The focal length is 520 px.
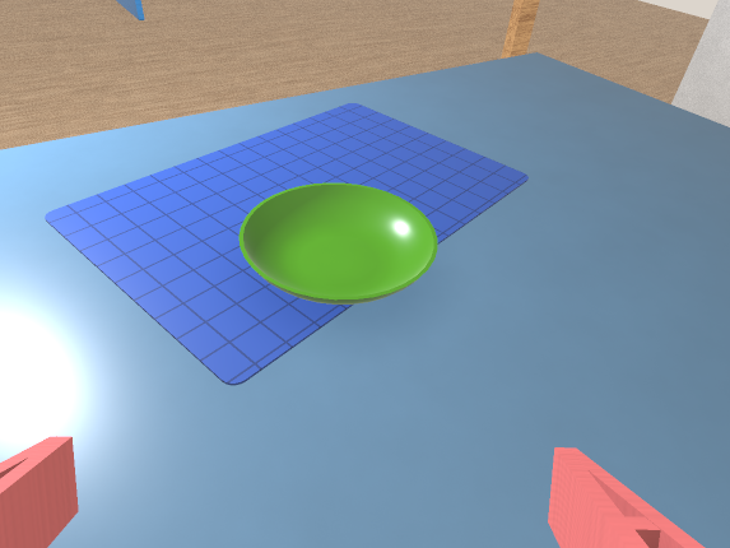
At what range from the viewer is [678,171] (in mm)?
571

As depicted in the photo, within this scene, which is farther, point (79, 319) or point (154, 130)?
point (154, 130)

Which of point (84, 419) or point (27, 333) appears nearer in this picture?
point (84, 419)

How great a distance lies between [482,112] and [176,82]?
1990 mm

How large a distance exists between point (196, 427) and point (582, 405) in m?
0.23

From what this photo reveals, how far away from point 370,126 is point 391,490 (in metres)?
0.44

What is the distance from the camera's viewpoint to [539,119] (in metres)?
0.66

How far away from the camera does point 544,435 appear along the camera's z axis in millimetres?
299

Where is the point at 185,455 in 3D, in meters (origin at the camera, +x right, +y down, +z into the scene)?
(-0.095, 0.096, 0.275)

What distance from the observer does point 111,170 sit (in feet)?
1.62

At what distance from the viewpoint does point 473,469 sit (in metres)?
0.28

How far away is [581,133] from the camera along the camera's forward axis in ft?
2.08

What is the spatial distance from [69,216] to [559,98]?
0.62 m

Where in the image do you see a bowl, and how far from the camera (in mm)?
[338, 242], 418 mm

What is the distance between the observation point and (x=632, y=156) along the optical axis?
59.3cm

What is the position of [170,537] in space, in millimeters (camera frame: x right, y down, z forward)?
(-91, 123, 243)

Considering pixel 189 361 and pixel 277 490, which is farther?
pixel 189 361

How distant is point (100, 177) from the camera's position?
1.578 feet
